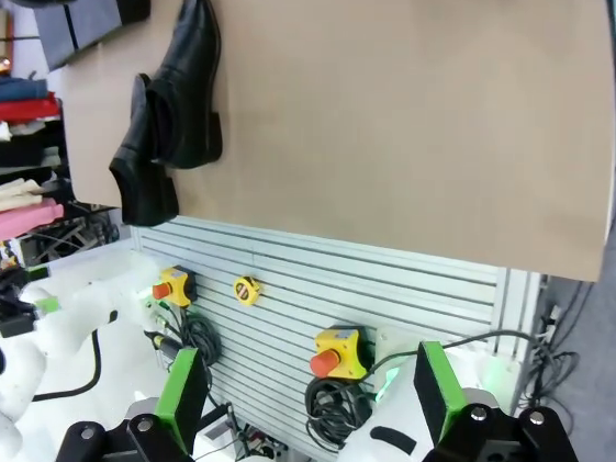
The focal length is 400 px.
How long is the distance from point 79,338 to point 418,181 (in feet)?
2.771

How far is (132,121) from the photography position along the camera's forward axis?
0.628 meters

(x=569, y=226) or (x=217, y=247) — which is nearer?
(x=569, y=226)

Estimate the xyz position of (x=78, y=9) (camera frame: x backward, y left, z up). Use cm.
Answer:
(-64.2, 47.4, 46.4)

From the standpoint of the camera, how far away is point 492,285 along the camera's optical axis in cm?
51.7

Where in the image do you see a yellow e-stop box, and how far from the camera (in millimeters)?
[338,355], 641 millimeters

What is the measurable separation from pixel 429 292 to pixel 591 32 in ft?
1.394

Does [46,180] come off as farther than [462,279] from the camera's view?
Yes

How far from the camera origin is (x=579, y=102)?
0.290 m

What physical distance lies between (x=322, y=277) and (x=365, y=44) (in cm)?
41.8

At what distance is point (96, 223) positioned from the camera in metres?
3.062

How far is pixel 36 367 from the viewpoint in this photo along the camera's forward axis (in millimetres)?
723

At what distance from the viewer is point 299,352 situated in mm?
798

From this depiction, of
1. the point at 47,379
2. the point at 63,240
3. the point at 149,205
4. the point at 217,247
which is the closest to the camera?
the point at 149,205

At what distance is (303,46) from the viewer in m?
0.453

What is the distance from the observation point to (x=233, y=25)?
51.1 cm

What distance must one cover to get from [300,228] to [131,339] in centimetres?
192.6

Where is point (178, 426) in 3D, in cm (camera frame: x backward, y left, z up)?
(-10.2, 3.7, -5.6)
